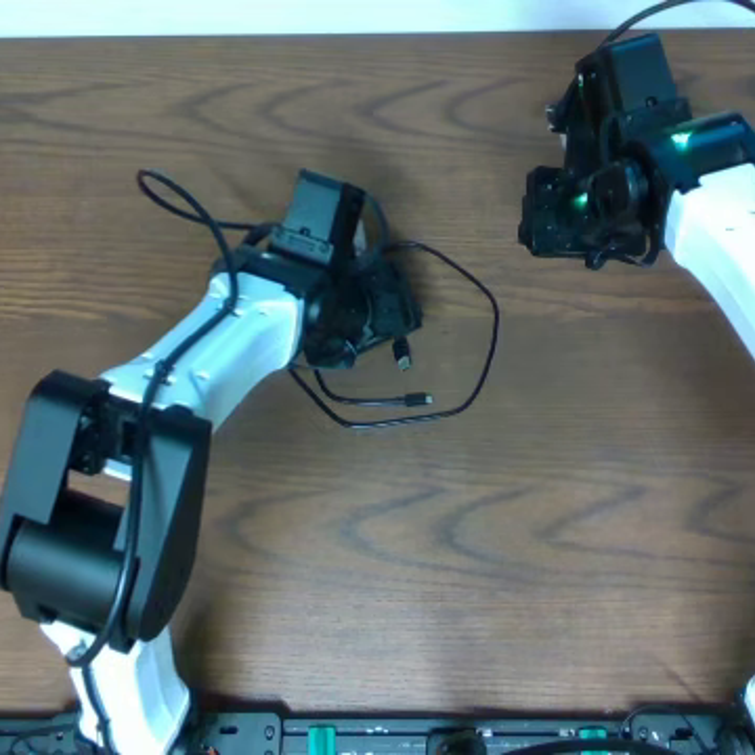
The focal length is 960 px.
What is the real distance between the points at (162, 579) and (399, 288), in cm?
41.4
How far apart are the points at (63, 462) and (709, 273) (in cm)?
38.0
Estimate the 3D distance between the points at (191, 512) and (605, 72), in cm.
41.1
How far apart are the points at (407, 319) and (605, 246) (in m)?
0.17
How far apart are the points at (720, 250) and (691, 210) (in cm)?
3.1
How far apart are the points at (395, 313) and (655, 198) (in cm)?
28.1
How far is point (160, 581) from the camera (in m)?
0.49
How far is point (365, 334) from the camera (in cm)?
83.0
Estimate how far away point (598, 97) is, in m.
0.67
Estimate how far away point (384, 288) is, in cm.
82.5
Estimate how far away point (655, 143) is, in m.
0.59
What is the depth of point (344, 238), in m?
0.75
